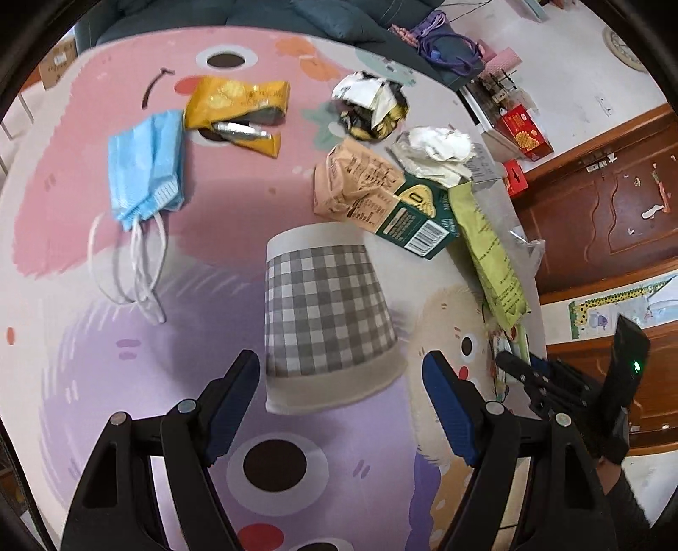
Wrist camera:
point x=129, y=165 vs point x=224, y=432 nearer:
point x=224, y=432
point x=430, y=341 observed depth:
199 mm
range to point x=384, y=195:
165 mm
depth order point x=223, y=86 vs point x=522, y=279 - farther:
point x=522, y=279
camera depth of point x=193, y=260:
136 mm
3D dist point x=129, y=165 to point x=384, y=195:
169 mm
